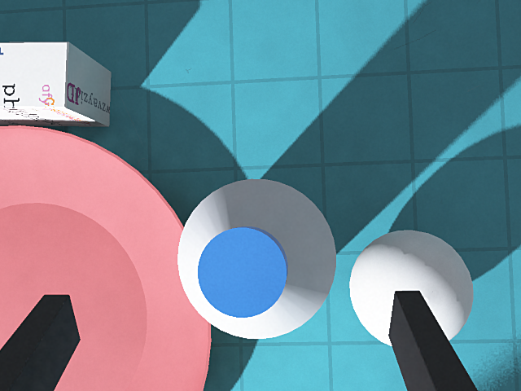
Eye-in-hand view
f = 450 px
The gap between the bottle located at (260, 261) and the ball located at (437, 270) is 1.6 centimeters.
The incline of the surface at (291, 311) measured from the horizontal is 53 degrees.
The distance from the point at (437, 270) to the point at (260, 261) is 11.6 centimeters.
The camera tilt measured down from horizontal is 84 degrees.
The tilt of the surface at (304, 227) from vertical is 37 degrees.
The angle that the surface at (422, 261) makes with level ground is 37 degrees.
